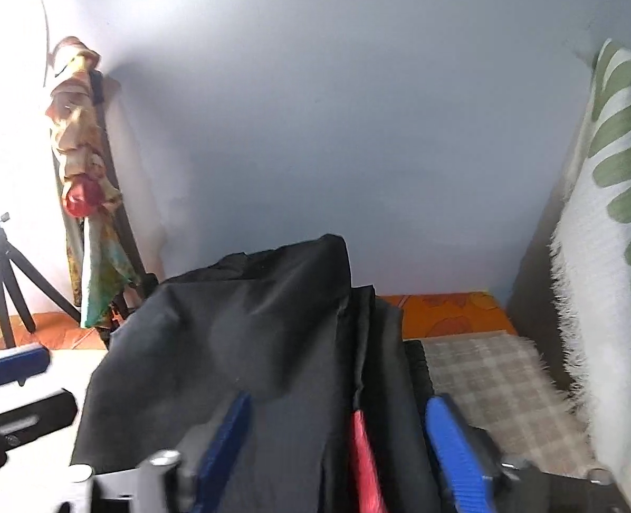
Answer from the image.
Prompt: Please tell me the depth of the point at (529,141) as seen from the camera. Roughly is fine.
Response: ~309 mm.

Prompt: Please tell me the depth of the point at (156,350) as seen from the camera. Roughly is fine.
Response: ~199 mm.

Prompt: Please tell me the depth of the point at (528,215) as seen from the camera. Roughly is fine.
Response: ~362 mm.

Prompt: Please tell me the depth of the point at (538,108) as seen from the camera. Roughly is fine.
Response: ~282 mm.

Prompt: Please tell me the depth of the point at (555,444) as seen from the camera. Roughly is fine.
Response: ~221 mm.

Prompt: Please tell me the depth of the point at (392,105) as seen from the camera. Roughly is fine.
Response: ~289 mm.

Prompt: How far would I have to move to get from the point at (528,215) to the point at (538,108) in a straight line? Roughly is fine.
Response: ~143 mm.

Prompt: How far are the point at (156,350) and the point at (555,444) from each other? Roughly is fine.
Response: ~364 mm.

